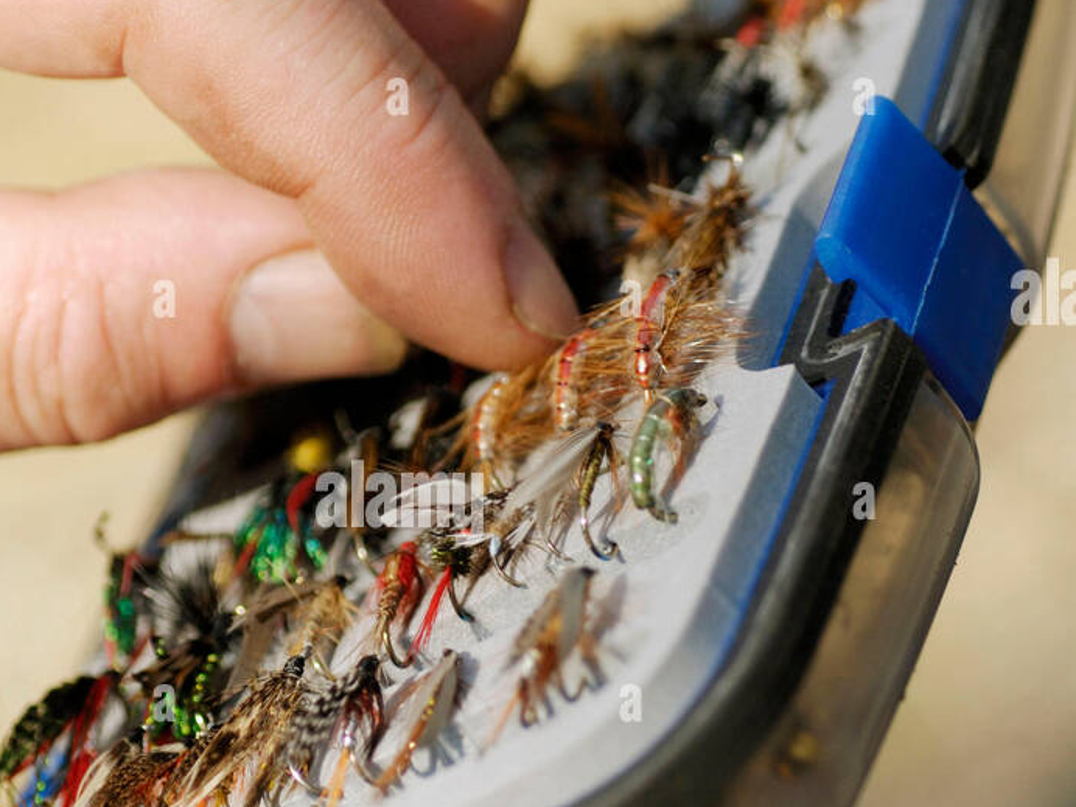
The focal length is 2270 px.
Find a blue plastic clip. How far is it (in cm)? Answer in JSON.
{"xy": [921, 252], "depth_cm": 21.2}
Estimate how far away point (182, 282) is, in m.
0.242
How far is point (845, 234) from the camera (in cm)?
20.8
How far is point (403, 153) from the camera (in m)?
0.221
